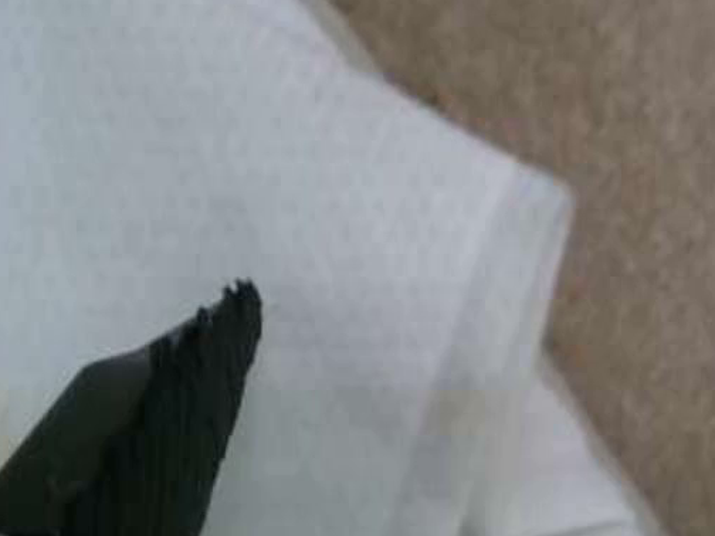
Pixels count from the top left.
Compared with the spot at [344, 251], is the spot at [17, 529] closer to the camera?

Yes.

Which is farther out, the spot at [197, 478] or the spot at [332, 258]?

The spot at [332, 258].

Let me know the depth of the spot at [661, 309].

About 7.5 in.

Quick one: depth of the spot at [203, 495]?

About 4.3 in.

Less than 2.3 in from the camera: is that where the spot at [196, 220] is?

No.

